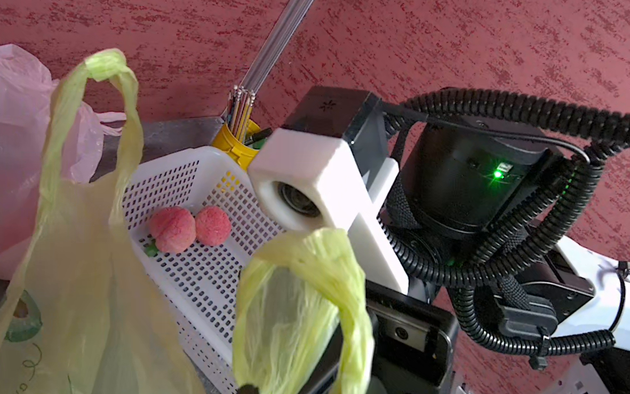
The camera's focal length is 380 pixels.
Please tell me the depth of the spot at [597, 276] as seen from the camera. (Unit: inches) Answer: I'd estimate 10.7 inches.
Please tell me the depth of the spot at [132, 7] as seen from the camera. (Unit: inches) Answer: I'd estimate 22.0 inches.
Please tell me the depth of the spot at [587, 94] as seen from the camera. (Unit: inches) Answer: I'd estimate 25.7 inches.
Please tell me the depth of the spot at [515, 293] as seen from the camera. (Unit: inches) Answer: I'd estimate 9.1 inches.
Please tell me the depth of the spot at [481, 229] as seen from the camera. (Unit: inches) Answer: I'd estimate 8.2 inches.
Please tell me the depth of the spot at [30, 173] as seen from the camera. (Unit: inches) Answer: I'd estimate 15.8 inches.
